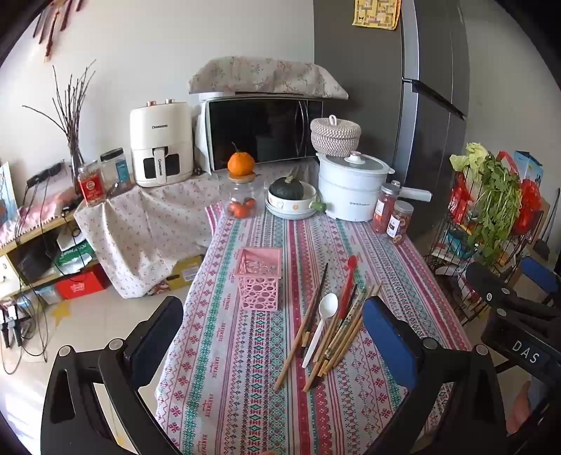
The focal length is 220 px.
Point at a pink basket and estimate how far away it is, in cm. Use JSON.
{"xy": [258, 267], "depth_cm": 42.8}
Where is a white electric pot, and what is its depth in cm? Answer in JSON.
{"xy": [349, 185], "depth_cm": 58.4}
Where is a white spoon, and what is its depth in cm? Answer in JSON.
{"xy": [328, 305], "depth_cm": 40.0}
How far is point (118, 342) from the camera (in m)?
0.061
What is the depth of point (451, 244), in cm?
52.3
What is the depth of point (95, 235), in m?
0.591
